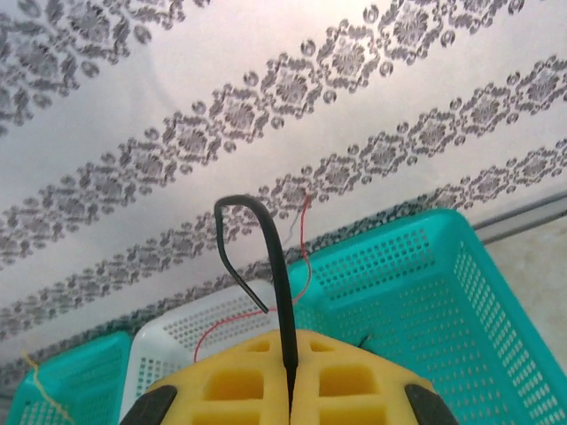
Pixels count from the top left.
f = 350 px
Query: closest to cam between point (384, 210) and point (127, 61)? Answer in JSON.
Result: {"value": "point (127, 61)"}
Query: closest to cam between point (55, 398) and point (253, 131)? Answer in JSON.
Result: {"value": "point (253, 131)"}
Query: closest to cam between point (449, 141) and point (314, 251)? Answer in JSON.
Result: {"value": "point (449, 141)"}
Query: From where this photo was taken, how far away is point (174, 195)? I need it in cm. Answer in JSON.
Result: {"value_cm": 42.4}
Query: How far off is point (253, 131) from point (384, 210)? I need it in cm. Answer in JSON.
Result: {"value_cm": 22.8}
